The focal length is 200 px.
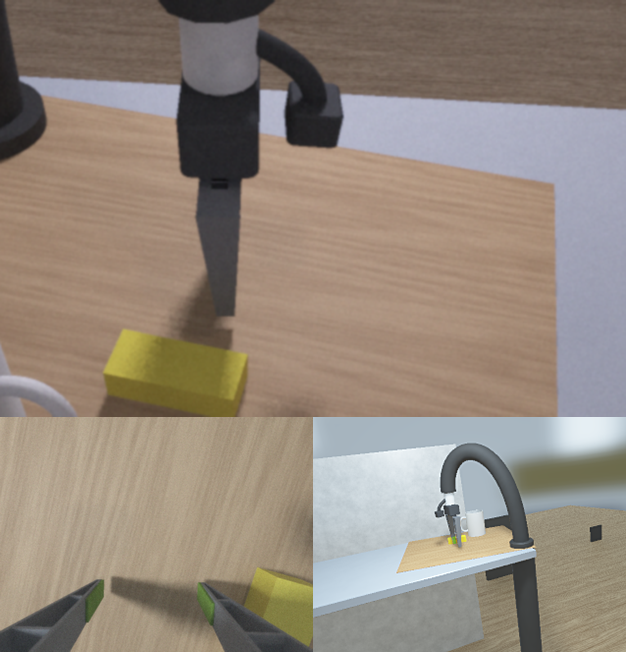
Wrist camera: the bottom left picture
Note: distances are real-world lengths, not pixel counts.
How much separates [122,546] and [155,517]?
32 mm

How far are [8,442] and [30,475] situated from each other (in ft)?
0.084

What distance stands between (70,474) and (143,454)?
0.052 metres

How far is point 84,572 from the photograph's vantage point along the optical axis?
0.142m

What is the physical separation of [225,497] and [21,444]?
0.144m

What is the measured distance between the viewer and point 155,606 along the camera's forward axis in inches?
5.69

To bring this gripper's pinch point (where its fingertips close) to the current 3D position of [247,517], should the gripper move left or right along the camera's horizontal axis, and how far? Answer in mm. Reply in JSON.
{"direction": "right", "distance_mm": 67}

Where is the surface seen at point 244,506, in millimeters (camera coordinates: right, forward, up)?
(62, 137, 19)

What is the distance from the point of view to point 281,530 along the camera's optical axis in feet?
0.457

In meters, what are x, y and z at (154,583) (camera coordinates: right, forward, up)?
(-0.002, 0.143, -0.035)

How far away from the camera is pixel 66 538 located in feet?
0.458

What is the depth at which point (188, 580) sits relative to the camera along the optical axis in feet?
0.468

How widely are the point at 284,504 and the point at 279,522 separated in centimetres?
1.3

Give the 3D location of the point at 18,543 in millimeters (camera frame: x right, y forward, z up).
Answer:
(-98, 140, -6)

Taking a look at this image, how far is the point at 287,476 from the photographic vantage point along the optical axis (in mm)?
135

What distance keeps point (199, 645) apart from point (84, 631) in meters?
0.086

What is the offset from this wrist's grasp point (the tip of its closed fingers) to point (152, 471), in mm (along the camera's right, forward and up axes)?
(1, 3, 80)

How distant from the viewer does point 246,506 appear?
0.137 m

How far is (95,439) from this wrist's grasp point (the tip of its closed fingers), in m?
0.107

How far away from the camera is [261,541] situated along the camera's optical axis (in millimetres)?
140

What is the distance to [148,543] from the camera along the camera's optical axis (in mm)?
140
